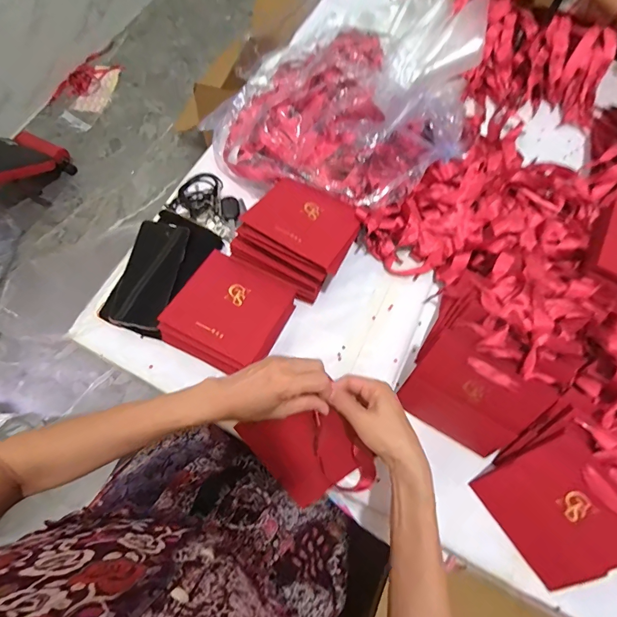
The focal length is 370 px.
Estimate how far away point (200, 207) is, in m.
0.615
